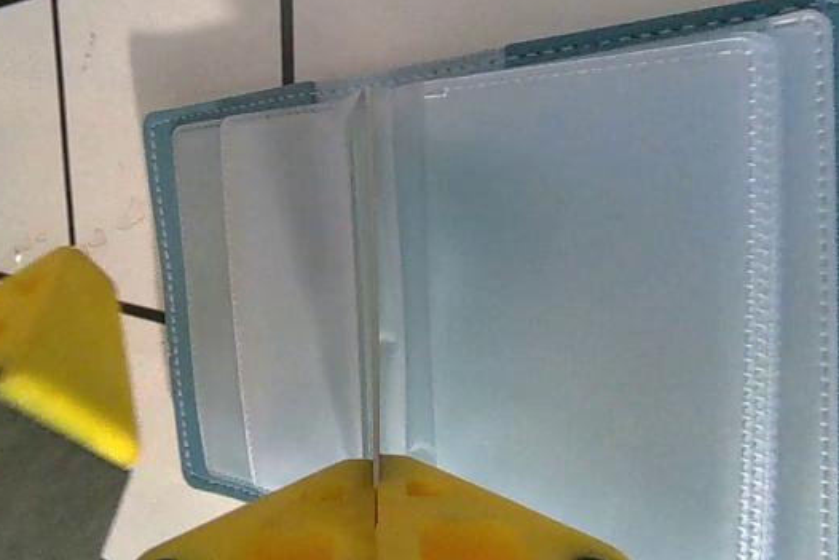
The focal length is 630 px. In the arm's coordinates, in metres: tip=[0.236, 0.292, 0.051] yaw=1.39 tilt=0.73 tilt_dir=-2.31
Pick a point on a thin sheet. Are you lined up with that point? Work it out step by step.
Thin sheet: at (370, 286)
Spot straight below the gripper: (485, 422)
Offset right in the picture ≈ -0.021 m
Offset up in the picture ≈ 0.027 m
Picture right, in the arm's axes = (cos(yaw), sin(yaw)) = (cos(1.39), sin(1.39)) = (0.180, 0.984)
Picture up, in the arm's axes = (-sin(yaw), cos(yaw)) = (-0.984, 0.180)
Move = offset right · picture right + offset up · picture up = -0.021 · (0.180, 0.984) + 0.027 · (-0.984, 0.180) = (-0.030, -0.016) m
Target = tip + move = (0.236, 0.292) + (-0.030, -0.016) = (0.206, 0.276) m
Length of the move = √((-0.030)² + (-0.016)²) = 0.034 m
Lined up (within 0.02 m)? 0.034 ≥ 0.02, so no
